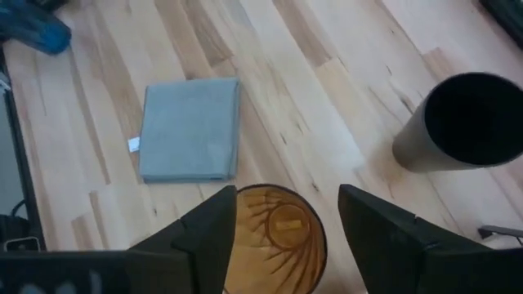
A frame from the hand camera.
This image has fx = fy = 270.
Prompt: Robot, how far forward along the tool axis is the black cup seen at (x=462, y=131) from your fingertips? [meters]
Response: 0.161 meters

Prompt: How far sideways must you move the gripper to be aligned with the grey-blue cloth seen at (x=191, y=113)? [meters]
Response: left by 0.115 meters

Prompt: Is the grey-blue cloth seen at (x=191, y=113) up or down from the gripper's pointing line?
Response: down

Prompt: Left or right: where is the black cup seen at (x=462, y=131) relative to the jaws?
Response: right

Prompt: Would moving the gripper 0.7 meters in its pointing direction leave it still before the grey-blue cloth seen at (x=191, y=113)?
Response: no

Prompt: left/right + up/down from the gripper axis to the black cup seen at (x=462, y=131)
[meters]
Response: right by 0.193 meters and down by 0.023 meters

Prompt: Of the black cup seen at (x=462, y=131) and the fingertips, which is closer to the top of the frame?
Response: the black cup seen at (x=462, y=131)

